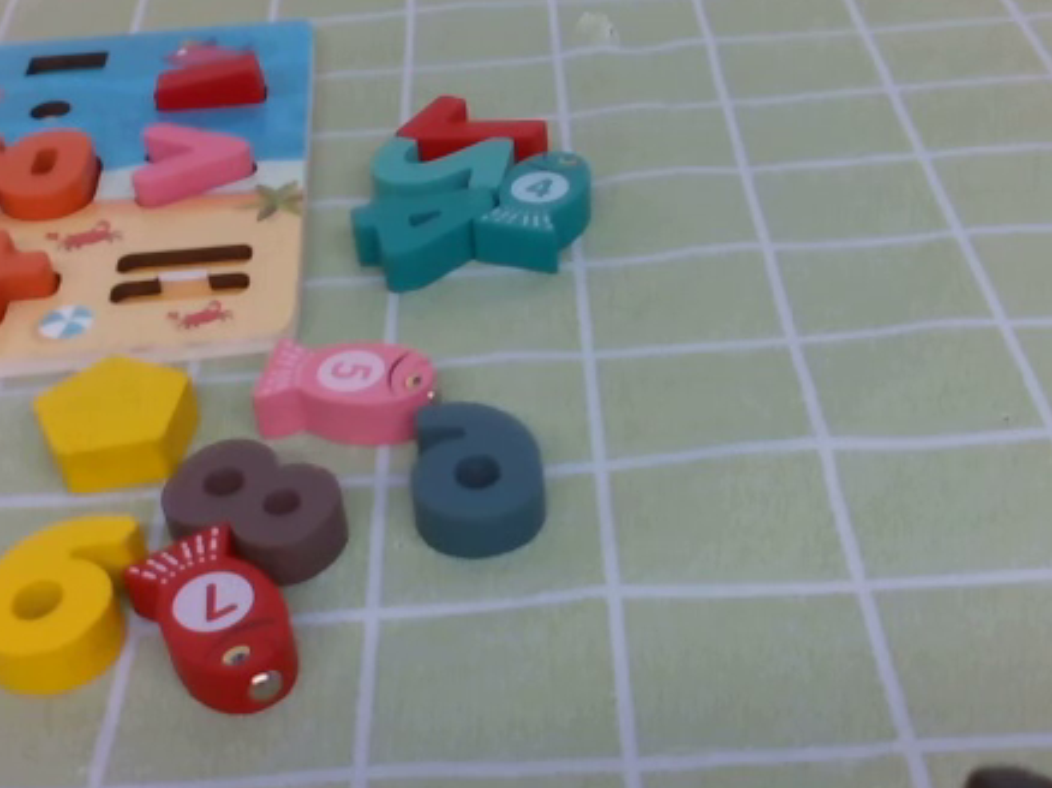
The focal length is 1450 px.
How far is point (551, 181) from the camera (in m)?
0.364
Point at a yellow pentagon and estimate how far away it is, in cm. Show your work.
Location: (114, 419)
Edge pixels: (44, 441), (196, 406)
Apparent size = √((196 - 44)² + (441 - 406)²) = 156 px
Real size ≈ 3.4 cm
Depth = focal length · real size / apparent size = 1450 · 3.4 / 156 = 31.6 cm
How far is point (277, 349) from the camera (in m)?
0.331
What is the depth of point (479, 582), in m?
0.289
